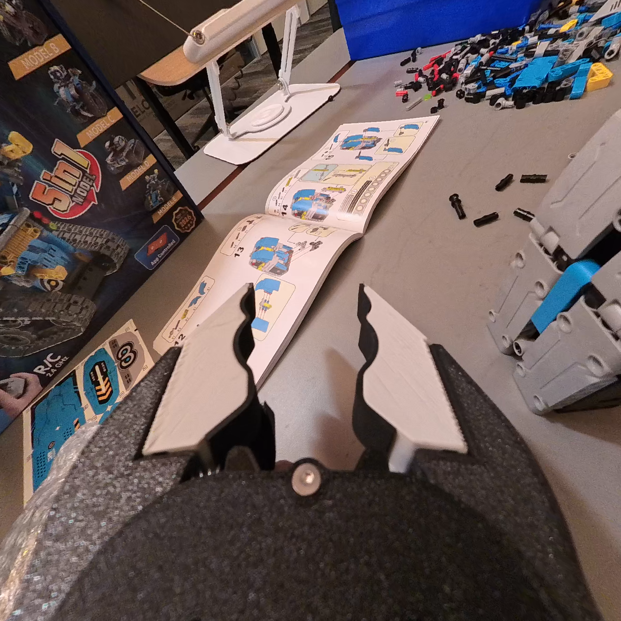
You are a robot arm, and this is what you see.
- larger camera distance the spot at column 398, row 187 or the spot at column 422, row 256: The spot at column 398, row 187
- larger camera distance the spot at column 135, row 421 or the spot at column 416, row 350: The spot at column 416, row 350
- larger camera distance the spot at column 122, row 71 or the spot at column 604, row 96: The spot at column 122, row 71
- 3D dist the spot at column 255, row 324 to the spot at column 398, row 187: 19 cm
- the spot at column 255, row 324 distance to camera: 21 cm
